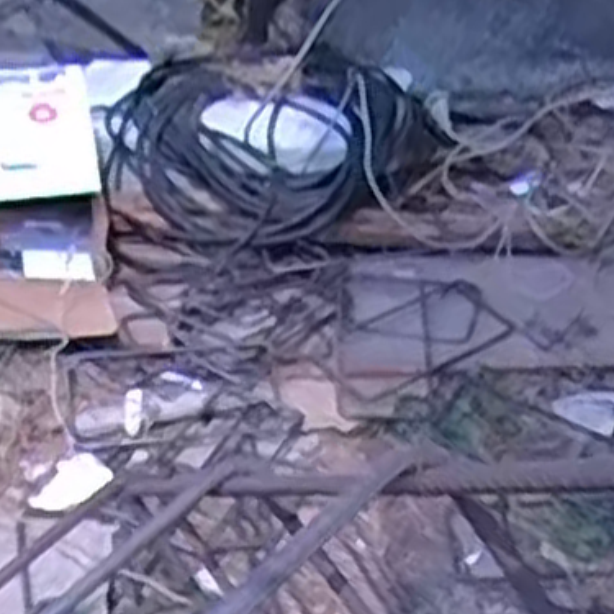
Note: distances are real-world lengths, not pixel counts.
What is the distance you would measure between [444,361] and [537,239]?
0.184 m

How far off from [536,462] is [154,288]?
1.315ft

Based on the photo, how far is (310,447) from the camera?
110.2cm

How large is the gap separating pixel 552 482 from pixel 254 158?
472mm

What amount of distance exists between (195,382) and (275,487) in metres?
0.128

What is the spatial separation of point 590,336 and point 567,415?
4.19 inches

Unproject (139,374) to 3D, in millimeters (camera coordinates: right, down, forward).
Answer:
(-155, 62, 1132)

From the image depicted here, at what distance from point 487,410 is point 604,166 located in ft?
1.332

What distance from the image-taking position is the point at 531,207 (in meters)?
1.332

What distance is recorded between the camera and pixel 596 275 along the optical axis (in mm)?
1259

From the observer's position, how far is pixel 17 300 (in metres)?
1.138

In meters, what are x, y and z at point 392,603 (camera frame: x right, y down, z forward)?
(0.069, 0.238, 0.969)

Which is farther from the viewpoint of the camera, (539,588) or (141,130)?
(141,130)

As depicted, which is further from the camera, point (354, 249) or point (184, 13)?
point (184, 13)

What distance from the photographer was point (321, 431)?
111.0 centimetres

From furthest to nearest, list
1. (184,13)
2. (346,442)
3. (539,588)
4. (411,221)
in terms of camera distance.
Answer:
(184,13), (411,221), (346,442), (539,588)

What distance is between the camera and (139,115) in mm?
1328

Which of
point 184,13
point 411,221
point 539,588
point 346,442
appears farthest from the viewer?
point 184,13

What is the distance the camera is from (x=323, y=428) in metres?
1.111

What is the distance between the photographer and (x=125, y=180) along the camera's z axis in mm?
1315

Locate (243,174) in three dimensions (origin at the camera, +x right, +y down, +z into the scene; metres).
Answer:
(-0.067, -0.137, 1.292)

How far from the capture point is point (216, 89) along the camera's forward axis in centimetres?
141.3

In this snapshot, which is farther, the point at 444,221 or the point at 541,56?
the point at 541,56
